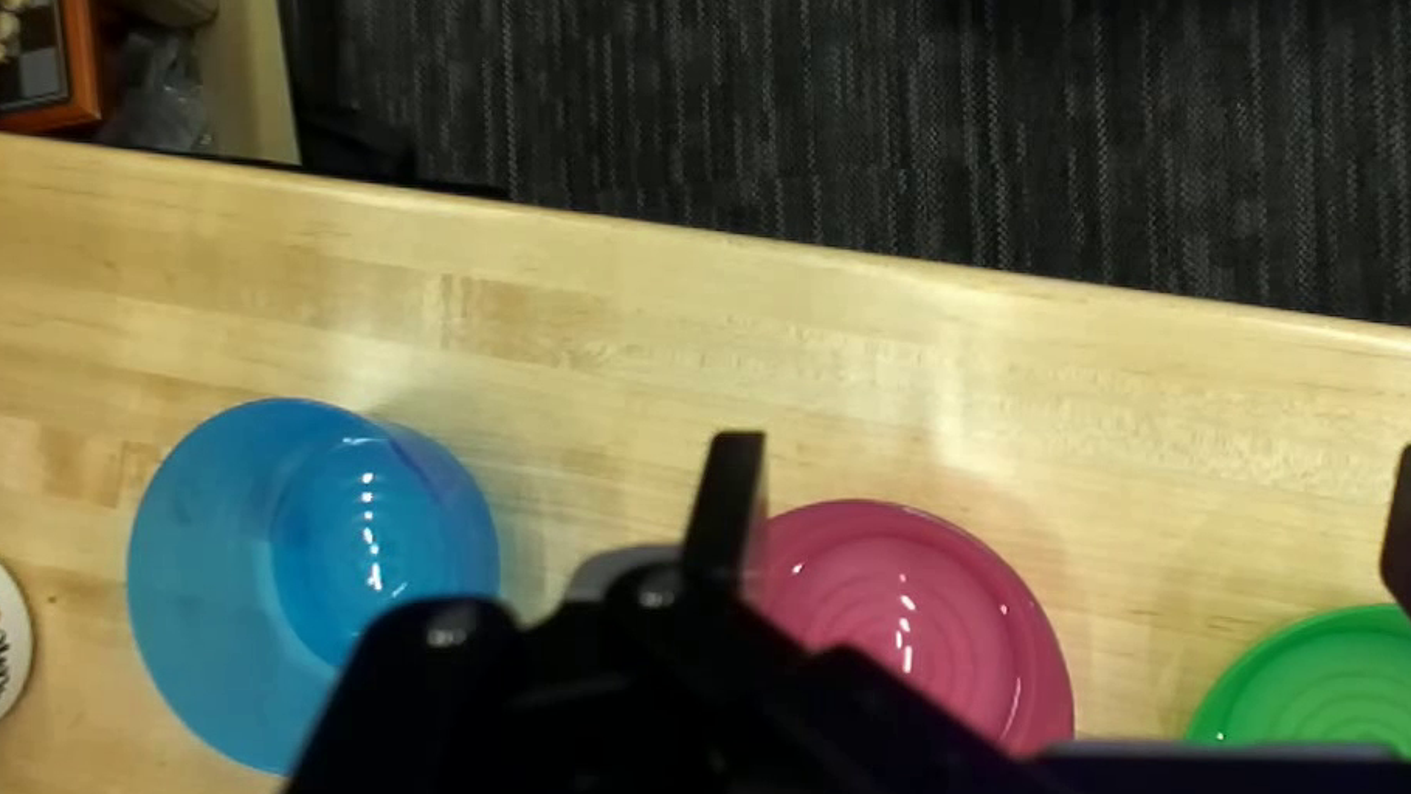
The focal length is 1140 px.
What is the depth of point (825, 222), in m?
1.36
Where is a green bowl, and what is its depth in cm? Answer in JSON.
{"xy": [1345, 683], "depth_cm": 34.2}
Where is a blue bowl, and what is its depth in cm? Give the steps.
Position in the image: (310, 520)
Opposite edges: (151, 675), (429, 439)
Span in pixels = sqrt((429 - 151)^2 + (675 - 439)^2) = 365 px
True span ≈ 11.9 cm
Depth = focal length * true span / span in pixels = 1140 * 11.9 / 365 = 37.2 cm
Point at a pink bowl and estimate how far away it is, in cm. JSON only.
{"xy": [876, 582], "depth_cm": 35.7}
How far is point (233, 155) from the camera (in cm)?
121.5
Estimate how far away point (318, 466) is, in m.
0.40
